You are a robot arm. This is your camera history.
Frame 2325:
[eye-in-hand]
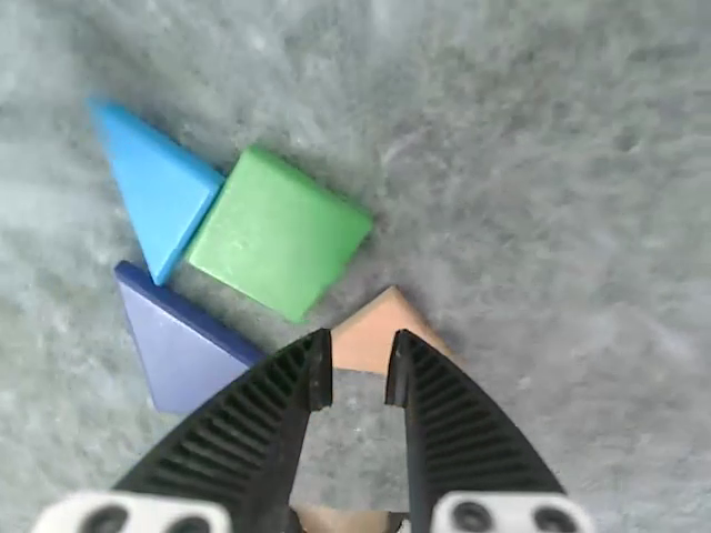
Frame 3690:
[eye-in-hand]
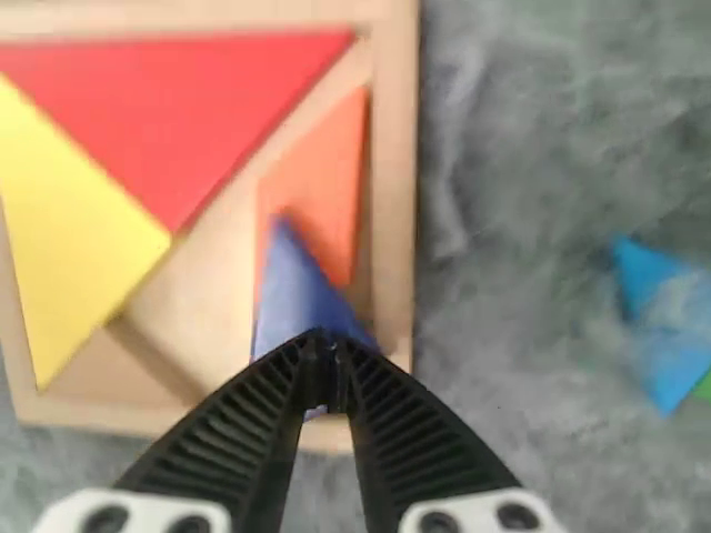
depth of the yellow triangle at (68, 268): 14 centimetres.
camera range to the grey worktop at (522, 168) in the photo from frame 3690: 12 centimetres.
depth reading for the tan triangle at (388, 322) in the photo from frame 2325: 14 centimetres.
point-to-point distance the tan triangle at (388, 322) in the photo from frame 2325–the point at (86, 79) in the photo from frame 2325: 10 centimetres.
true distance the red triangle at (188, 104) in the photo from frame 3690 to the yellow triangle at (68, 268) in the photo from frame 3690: 6 centimetres.
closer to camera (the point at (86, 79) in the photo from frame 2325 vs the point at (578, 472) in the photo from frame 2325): The point at (86, 79) in the photo from frame 2325.
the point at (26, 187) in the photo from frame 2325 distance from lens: 13 centimetres.
